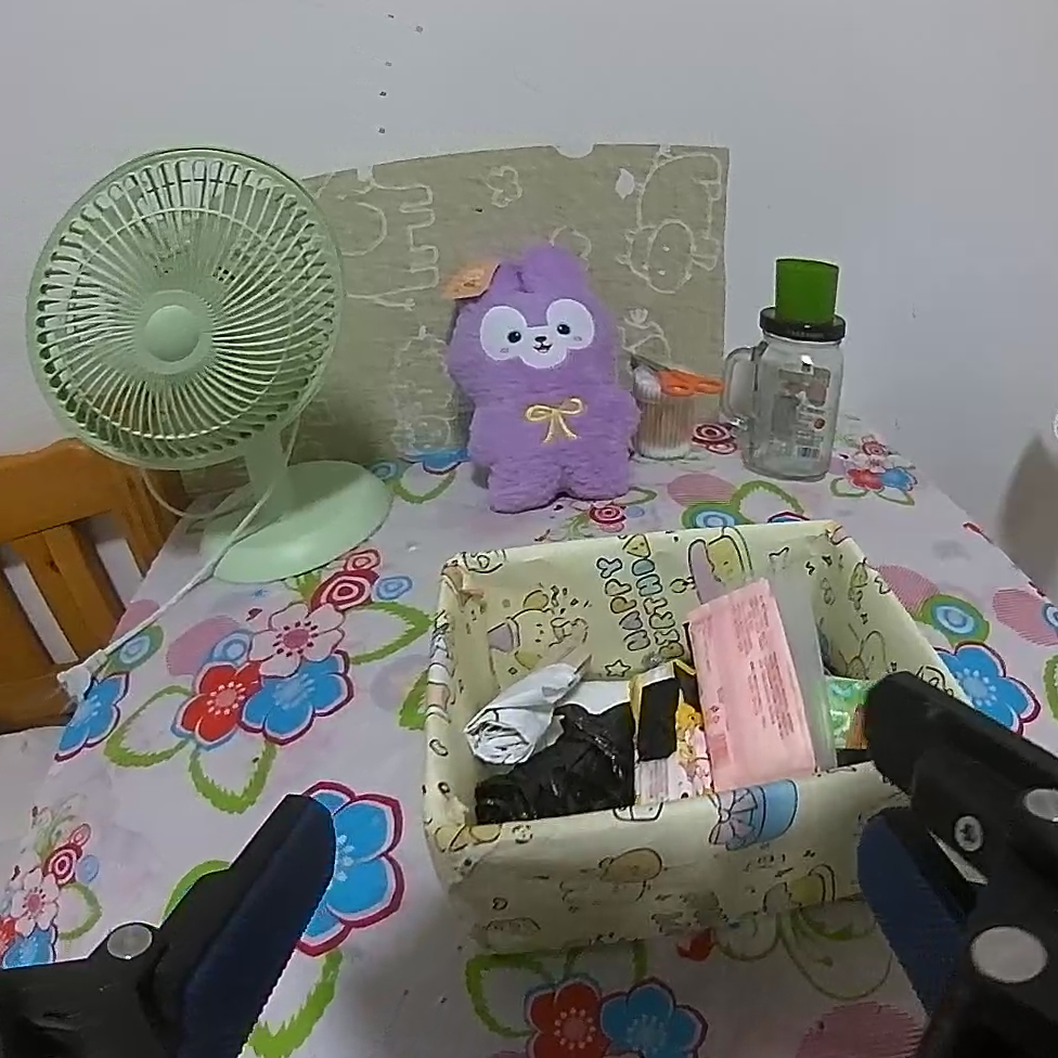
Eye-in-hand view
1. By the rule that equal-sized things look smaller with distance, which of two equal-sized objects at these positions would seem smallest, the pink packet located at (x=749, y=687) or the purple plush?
the purple plush
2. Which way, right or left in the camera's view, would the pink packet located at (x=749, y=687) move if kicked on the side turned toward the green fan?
right
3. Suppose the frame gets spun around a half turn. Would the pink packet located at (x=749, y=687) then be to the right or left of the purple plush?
left
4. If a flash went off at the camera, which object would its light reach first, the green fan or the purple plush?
the green fan
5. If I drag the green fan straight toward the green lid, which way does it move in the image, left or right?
right
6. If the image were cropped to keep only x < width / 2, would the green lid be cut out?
yes
